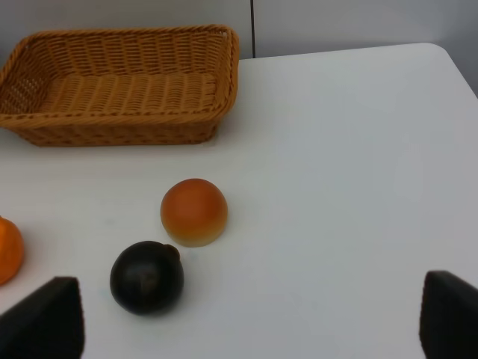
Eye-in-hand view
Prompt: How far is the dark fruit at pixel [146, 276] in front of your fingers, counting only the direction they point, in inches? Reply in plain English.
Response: The approach depth from the fingertips to the dark fruit at pixel [146, 276] is about 8.5 in.

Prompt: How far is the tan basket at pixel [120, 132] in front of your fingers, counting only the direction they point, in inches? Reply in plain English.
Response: The approach depth from the fingertips to the tan basket at pixel [120, 132] is about 16.1 in.

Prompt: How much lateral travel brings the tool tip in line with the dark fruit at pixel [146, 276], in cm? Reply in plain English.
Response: The sideways correction needed to align the end effector with the dark fruit at pixel [146, 276] is 7.2 cm to the left.

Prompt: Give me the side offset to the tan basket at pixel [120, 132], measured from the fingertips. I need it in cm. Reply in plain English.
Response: Laterally, the tan basket at pixel [120, 132] lies away from the gripper tips by 12.8 cm to the left.

